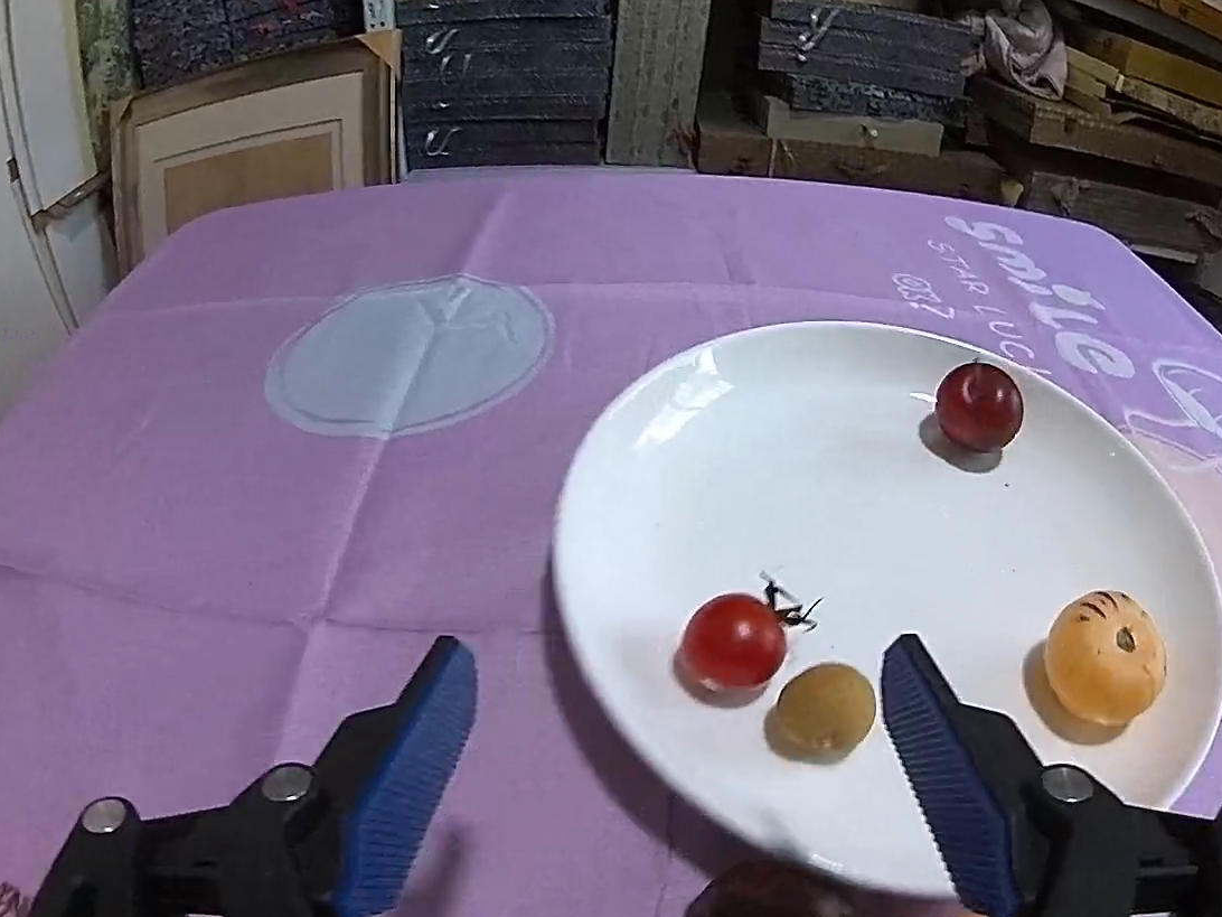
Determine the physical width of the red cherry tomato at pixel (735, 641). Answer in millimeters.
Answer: 31 millimeters
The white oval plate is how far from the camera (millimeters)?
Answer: 292 millimeters
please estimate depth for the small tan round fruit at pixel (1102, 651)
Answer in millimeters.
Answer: 186 millimeters
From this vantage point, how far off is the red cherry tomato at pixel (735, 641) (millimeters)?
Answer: 195 millimeters
